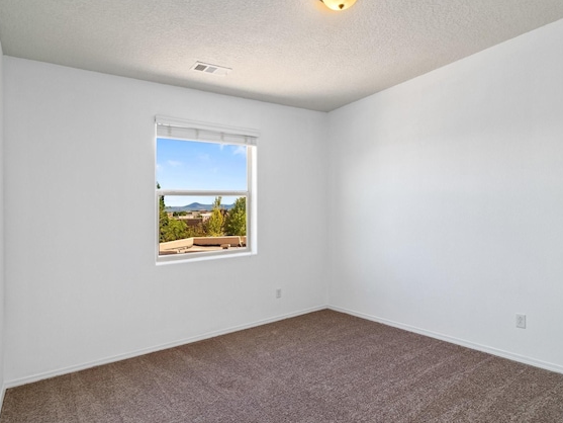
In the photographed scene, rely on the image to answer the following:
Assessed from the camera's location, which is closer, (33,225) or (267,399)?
(267,399)

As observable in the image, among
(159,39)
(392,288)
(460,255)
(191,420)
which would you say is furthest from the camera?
(392,288)

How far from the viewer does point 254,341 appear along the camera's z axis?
150 inches

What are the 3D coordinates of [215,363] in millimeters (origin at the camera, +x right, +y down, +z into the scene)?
(-574, 1333, 3261)

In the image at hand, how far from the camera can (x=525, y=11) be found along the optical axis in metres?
2.64

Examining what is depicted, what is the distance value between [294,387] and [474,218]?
85.9 inches

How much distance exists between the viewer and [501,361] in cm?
309

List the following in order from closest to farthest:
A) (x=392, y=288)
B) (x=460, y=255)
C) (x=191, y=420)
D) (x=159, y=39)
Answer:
(x=191, y=420), (x=159, y=39), (x=460, y=255), (x=392, y=288)

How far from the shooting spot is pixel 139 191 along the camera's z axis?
362cm

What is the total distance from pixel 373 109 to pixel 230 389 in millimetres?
3326

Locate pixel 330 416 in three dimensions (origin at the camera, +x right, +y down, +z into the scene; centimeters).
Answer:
(31, 131, 237)

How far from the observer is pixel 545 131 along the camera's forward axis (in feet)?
9.65

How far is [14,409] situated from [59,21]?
8.75 feet

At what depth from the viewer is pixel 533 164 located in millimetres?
3010

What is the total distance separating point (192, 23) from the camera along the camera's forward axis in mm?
2650

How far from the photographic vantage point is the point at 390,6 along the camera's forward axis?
8.16ft

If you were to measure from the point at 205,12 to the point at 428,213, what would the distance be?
8.99 ft

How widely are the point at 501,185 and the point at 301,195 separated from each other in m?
2.30

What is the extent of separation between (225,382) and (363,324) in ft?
6.32

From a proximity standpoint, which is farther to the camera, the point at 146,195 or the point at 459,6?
the point at 146,195

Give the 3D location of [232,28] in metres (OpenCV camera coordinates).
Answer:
(-0.35, -1.33, 2.73)

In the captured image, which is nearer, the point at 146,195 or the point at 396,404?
the point at 396,404

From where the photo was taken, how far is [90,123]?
3352 millimetres
